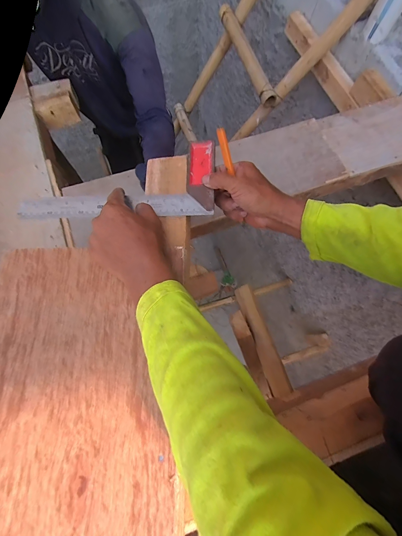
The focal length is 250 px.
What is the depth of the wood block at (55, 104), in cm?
77.5
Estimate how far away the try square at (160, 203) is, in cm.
38.4
